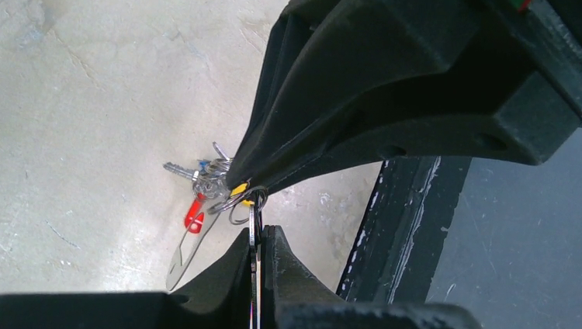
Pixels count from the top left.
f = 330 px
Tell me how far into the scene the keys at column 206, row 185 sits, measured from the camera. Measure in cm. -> Looks like 31.7cm.
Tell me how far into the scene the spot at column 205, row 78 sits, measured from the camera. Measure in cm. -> Looks like 32.0cm.
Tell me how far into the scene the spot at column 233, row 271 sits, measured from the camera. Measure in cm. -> Looks like 9.0cm.
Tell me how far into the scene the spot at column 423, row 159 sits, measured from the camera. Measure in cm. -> Looks like 40.0cm.
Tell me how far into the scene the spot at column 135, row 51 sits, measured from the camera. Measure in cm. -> Looks like 29.9cm.
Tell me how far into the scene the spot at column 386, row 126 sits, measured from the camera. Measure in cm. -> Looks like 9.3cm.
